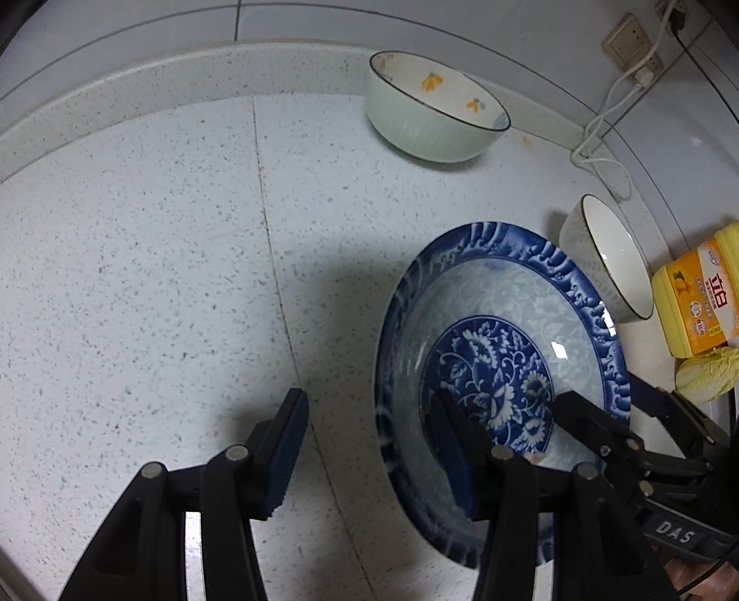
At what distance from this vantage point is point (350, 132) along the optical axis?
0.713 ft

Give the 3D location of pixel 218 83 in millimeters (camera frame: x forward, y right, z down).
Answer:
(180, -126, -184)

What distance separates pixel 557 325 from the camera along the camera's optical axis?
0.529 ft

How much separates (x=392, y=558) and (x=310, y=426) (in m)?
0.08

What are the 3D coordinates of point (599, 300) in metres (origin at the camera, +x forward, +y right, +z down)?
(0.150, 0.145, -0.002)

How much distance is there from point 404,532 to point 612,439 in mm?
109

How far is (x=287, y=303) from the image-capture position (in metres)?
0.14

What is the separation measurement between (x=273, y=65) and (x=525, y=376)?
0.986 ft

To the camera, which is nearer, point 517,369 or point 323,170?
point 517,369

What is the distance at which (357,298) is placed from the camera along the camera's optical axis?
158mm

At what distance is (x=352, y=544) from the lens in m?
0.10

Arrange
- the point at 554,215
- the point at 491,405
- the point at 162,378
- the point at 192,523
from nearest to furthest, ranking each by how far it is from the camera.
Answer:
the point at 192,523, the point at 162,378, the point at 491,405, the point at 554,215

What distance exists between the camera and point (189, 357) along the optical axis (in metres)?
0.12

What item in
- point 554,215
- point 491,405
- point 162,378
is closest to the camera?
point 162,378

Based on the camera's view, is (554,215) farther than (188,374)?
Yes

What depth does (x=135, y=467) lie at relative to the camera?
8.6 cm

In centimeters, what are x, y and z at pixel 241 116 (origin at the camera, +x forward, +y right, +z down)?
(19.1, -10.0, -14.7)

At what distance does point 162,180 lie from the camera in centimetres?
14.8

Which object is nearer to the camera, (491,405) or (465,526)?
(465,526)

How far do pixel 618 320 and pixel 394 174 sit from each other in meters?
0.21

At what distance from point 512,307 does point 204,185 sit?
19.9 cm

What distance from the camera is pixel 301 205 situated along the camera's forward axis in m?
0.17

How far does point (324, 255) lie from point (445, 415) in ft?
0.34
